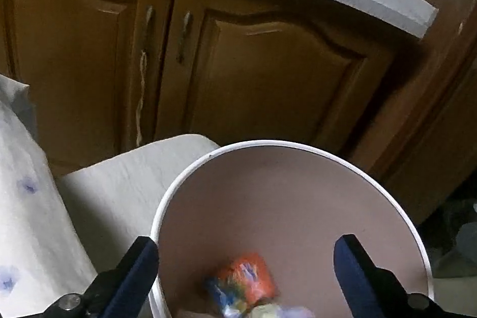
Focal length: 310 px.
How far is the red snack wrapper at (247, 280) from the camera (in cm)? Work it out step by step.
True size ≈ 5.4 cm
Endpoints: (233, 260), (261, 300)
Size in pixels = √((261 − 233)² + (300 − 260)²) = 49 px
Depth = focal length × true size ÷ size in pixels = 310 × 5.4 ÷ 49 = 34.2 cm
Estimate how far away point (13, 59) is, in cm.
56.4
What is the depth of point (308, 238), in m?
0.311
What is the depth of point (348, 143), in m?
0.799
